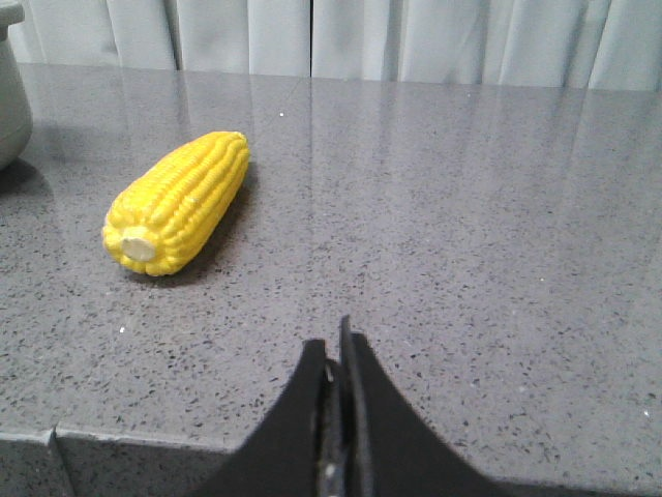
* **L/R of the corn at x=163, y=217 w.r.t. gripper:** left
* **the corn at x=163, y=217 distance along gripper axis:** 0.15 metres
